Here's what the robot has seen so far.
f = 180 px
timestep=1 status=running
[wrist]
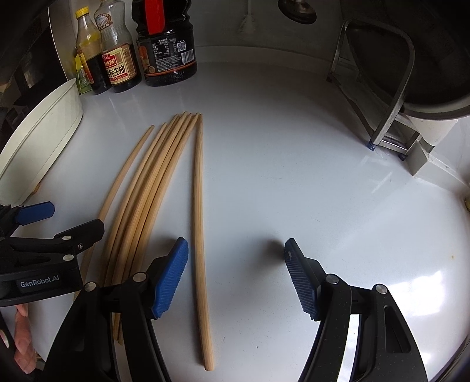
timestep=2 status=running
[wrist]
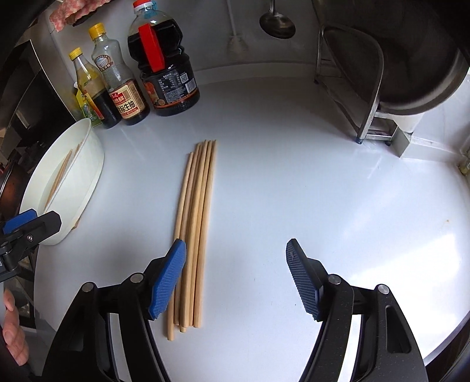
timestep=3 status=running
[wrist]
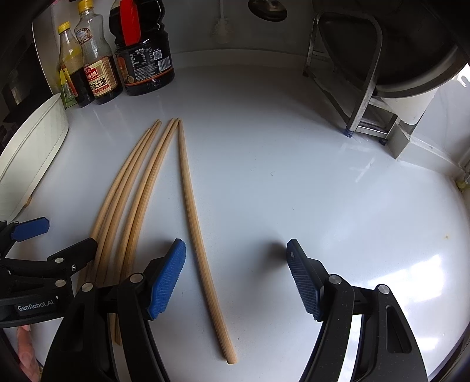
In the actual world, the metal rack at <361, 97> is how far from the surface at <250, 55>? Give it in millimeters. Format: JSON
{"answer_mm": 270}
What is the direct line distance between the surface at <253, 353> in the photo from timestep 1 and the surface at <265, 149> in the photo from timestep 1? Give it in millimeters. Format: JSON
{"answer_mm": 173}
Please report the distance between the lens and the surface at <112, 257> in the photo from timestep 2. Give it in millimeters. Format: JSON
{"answer_mm": 189}
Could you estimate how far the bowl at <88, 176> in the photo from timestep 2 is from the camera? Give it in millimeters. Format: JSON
{"answer_mm": 222}
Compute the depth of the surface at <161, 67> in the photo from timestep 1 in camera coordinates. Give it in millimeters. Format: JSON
{"answer_mm": 219}
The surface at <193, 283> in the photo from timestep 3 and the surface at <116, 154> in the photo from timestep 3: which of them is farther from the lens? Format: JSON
{"answer": "surface at <116, 154> in the photo from timestep 3"}
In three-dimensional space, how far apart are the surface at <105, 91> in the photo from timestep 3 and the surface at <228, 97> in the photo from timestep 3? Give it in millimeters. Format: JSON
{"answer_mm": 260}
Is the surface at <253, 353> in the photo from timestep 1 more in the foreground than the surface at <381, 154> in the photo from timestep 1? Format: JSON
{"answer": true}
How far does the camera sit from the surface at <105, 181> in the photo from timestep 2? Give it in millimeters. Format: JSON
{"answer_mm": 259}
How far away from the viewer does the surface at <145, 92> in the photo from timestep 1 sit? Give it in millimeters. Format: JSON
{"answer_mm": 244}
